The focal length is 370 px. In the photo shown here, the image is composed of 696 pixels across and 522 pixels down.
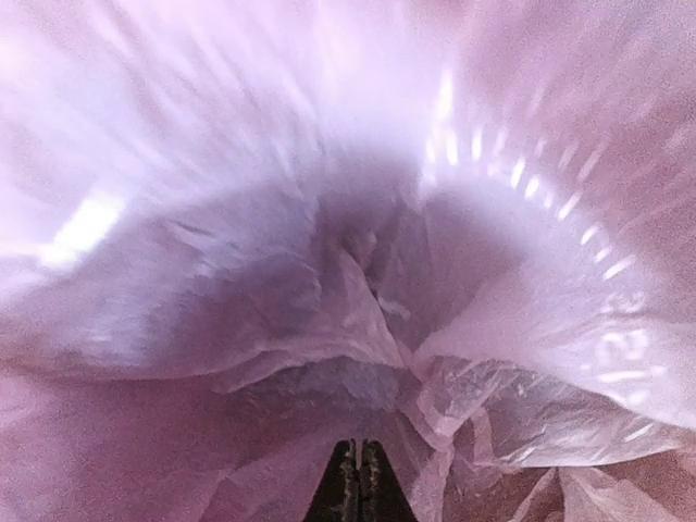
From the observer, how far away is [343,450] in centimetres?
8.2

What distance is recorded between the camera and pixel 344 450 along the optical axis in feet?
0.271

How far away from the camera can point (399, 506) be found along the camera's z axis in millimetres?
60
